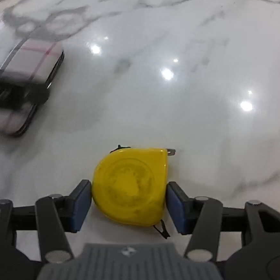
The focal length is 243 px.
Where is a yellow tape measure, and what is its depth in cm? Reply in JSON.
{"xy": [130, 183], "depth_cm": 13.4}
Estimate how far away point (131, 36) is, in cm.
24.8
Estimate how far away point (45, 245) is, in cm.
6.1
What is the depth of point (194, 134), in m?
0.19
